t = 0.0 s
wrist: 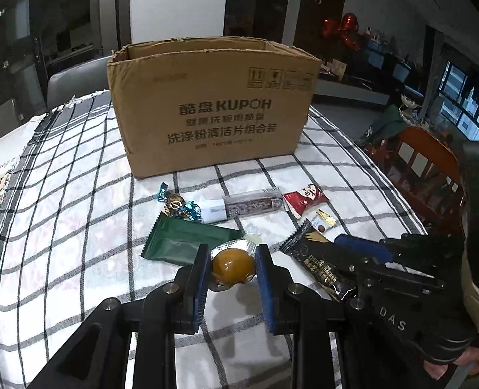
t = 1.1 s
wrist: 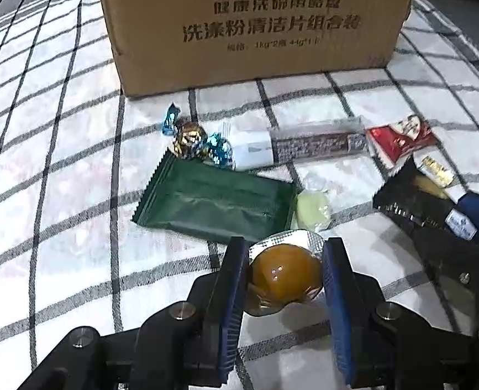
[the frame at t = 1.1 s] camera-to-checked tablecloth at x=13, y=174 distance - 22.3 cm
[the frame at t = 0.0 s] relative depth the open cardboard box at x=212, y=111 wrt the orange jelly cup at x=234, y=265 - 9.2 cm
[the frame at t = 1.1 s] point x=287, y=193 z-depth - 20.1 cm
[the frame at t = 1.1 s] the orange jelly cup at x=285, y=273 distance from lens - 11.8 cm
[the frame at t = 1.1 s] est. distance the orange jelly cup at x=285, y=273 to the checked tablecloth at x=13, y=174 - 22.3 cm
